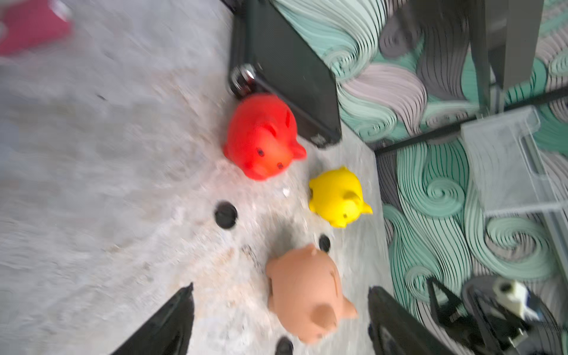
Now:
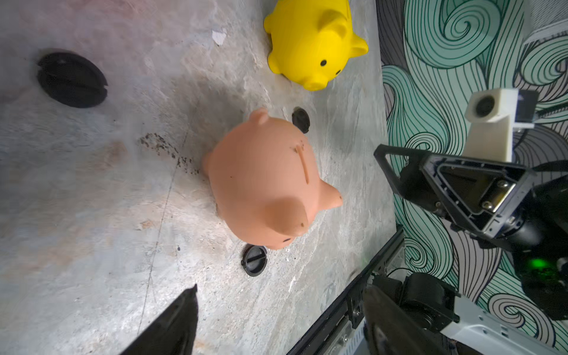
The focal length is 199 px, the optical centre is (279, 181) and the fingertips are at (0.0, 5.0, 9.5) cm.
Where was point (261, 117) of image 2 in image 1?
[313, 250]
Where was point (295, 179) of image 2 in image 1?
[330, 292]
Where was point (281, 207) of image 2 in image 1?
[322, 310]
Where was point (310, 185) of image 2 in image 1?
[338, 299]
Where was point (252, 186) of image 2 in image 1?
[304, 292]
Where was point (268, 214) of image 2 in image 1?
[313, 313]
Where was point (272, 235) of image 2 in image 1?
[312, 329]
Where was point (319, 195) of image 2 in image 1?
[343, 306]
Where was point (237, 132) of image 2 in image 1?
[295, 254]
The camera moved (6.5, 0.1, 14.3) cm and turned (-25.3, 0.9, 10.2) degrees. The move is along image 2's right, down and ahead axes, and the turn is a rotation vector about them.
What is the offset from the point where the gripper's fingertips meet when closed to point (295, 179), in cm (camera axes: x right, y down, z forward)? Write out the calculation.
In image 1: (330, 292)
Lens distortion: small
Without the rotation = (330, 292) rotated by (25.3, -0.9, -10.2) degrees = (330, 186)
Shift in x = 330 - 295 = 35 px
Pixels from centre = 330 - 279 = 51 px
Depth = (focal length × move right - pixels from centre × move ahead) / shift = (199 × 6.5 - 51 × 14.3) / 35 = (1293.5 - 729.3) / 35 = 564.2 / 35 = 16.1 cm
Right of the camera = (x - centre x) × depth / focal length = (295 - 279) × 16.1 / 199 = 1.3 cm
Down from the camera = (y - centre y) × depth / focal length = (179 - 181) × 16.1 / 199 = -0.2 cm
From the fingertips = (right, down, depth) - fingertips = (1.3, -0.2, 16.1) - (0.0, 5.0, 9.5) = (1.3, -5.2, 6.6) cm
Is that point where the fingertips would close? no
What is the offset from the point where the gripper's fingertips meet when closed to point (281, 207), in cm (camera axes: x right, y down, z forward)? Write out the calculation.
In image 1: (322, 310)
Lens distortion: small
Without the rotation = (322, 310) rotated by (25.3, -0.9, -10.2) degrees = (324, 200)
Shift in x = 324 - 281 = 43 px
Pixels from centre = 324 - 279 = 45 px
Depth = (focal length × move right - pixels from centre × move ahead) / shift = (199 × 6.5 - 45 × 14.3) / 43 = (1293.5 - 643.5) / 43 = 650 / 43 = 15.1 cm
Right of the camera = (x - centre x) × depth / focal length = (281 - 279) × 15.1 / 199 = 0.2 cm
Down from the camera = (y - centre y) × depth / focal length = (207 - 181) × 15.1 / 199 = 2.0 cm
From the fingertips = (right, down, depth) - fingertips = (0.2, 2.0, 15.1) - (0.0, 5.0, 9.5) = (0.2, -3.0, 5.6) cm
Is that point where the fingertips would close? no
